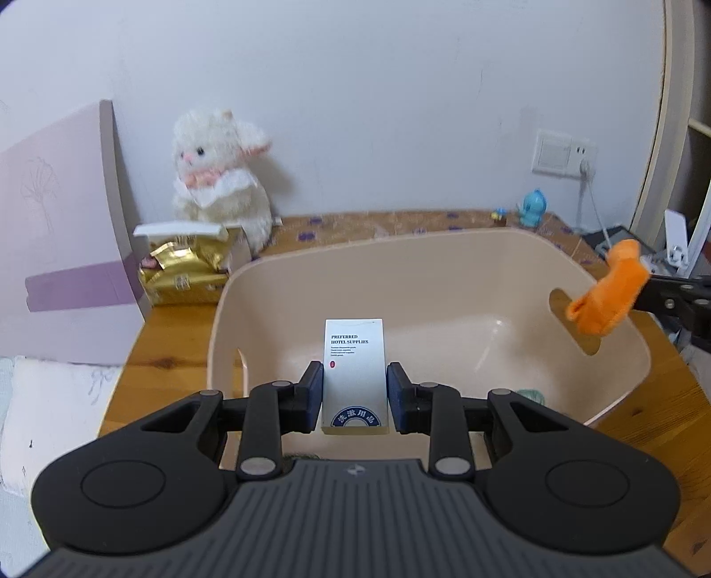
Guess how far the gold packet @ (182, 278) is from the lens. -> ~38.2 centimeters
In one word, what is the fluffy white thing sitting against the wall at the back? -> Toy
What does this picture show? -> Your black gripper is holding a small white box in front of a beige tub on a wooden table, with a fluffy white toy behind it and another gripper holding something orange at the right.
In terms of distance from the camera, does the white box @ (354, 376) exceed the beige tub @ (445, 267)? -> no
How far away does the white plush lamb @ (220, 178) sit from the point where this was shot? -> ~42.0 centimeters
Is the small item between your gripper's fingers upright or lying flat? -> It's upright.
